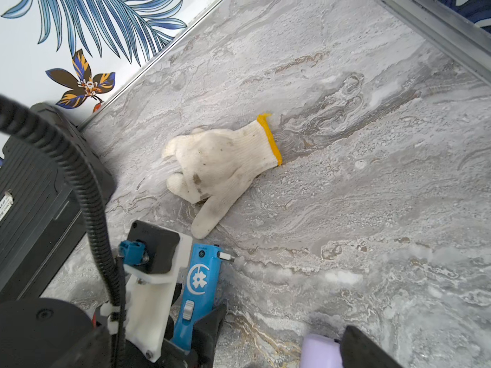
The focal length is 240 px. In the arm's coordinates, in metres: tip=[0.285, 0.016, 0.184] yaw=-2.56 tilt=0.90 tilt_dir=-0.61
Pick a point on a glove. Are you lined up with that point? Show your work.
Glove: at (222, 157)
Spot straight below the gripper: (300, 315)
Offset right in the image ≈ -0.080 m
Offset up in the image ≈ 0.183 m
Image right, in the arm's axes = (cos(yaw), sin(yaw)) = (cos(-2.56), sin(-2.56)) = (-0.836, -0.549)
Image up, in the arm's axes = (-sin(yaw), cos(yaw)) = (0.549, -0.836)
Move = offset right · image right + offset up · image up = -0.080 · (-0.836, -0.549) + 0.183 · (0.549, -0.836) = (0.167, -0.109) m
Goal = tip + move = (0.285, 0.016) + (0.167, -0.109) = (0.452, -0.093) m
Length of the move = √(0.167² + (-0.109)²) = 0.199 m
Lined up (within 0.02 m)? 0.199 ≥ 0.02, so no
